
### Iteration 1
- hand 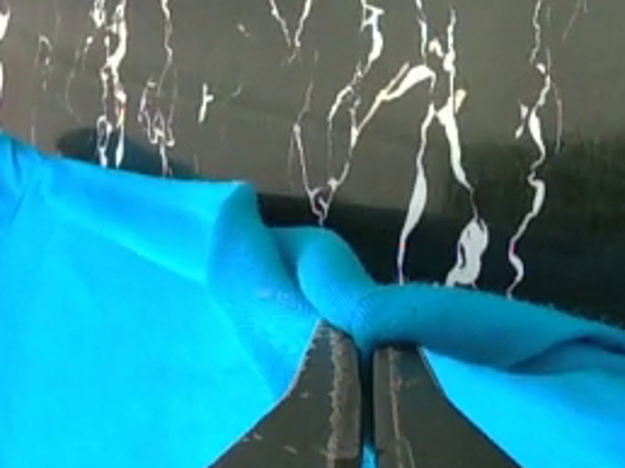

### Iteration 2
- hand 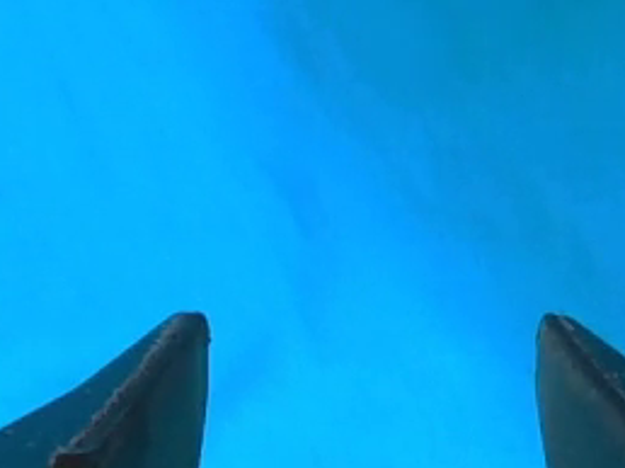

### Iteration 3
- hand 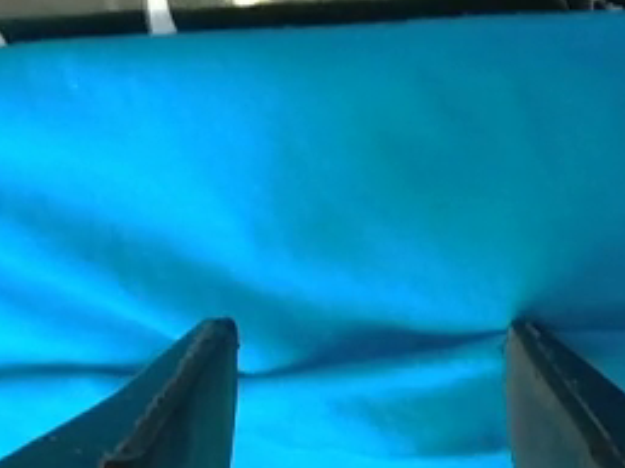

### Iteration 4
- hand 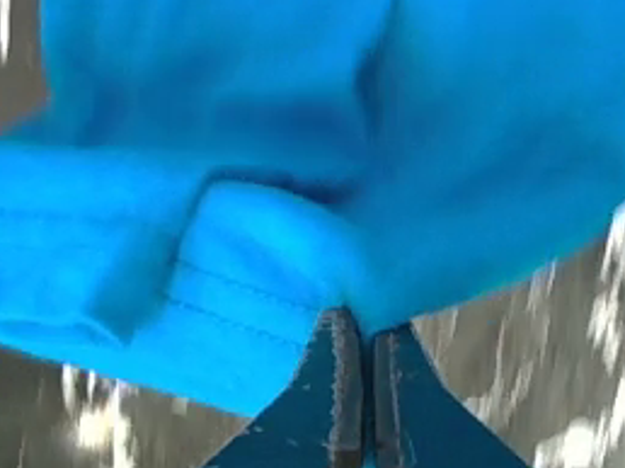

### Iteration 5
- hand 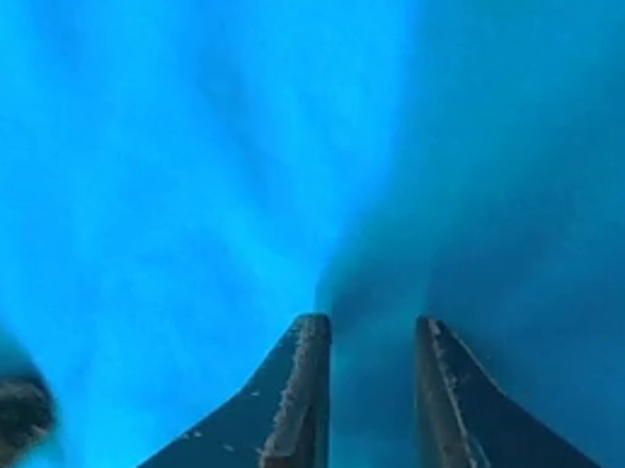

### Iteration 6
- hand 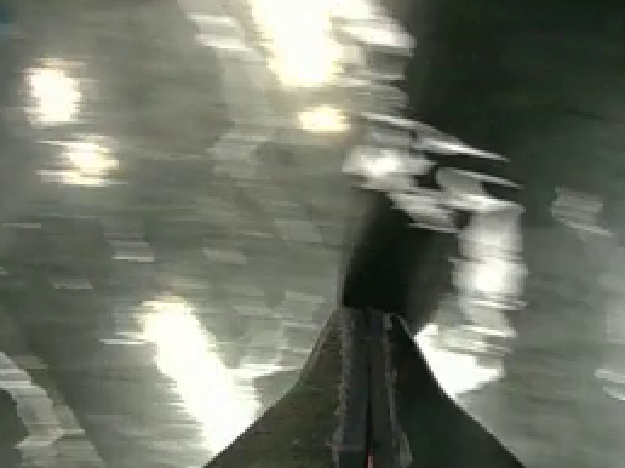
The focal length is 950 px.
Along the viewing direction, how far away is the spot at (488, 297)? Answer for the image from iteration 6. The depth is 14.2cm.
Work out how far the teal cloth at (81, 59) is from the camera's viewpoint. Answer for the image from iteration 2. Its depth is about 21.7cm.
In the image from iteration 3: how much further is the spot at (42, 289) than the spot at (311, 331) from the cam By about 3.2cm.
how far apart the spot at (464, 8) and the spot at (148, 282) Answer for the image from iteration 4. It comes to 13.3cm.
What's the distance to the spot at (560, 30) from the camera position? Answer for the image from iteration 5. Roughly 12.3cm from the viewpoint.
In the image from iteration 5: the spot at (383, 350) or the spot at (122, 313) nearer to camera The nearer one is the spot at (383, 350).
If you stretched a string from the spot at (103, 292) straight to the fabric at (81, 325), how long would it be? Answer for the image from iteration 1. 2.1cm
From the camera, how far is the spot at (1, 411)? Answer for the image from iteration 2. Roughly 27.5cm.
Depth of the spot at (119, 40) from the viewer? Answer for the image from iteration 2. About 21.2cm from the camera.
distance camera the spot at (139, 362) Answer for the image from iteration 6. Approximately 16.9cm.
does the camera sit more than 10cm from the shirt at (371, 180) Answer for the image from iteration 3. Yep.
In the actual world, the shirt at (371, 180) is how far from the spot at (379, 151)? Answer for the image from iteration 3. Best guess: 0.6cm.
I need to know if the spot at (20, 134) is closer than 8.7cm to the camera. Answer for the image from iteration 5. Nope.
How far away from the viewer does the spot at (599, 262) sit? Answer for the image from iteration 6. 13.3cm.
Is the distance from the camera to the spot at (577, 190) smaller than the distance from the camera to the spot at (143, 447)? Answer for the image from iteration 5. Yep.
